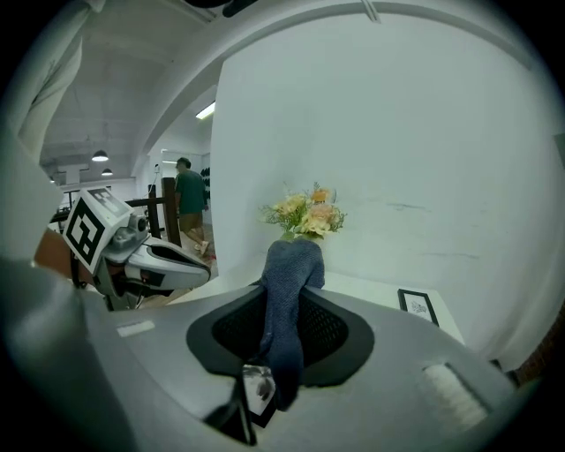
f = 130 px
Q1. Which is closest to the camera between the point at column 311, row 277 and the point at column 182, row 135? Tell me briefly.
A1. The point at column 311, row 277.

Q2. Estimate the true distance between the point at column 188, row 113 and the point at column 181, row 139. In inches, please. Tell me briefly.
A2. Around 33.4 inches, point to point.

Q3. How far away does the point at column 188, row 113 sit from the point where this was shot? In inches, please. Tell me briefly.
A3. The point at column 188, row 113 sits about 111.2 inches away.

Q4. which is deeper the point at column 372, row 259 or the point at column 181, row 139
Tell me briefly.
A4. It's the point at column 181, row 139.

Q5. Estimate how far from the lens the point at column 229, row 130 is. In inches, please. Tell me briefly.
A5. About 25.0 inches from the camera.

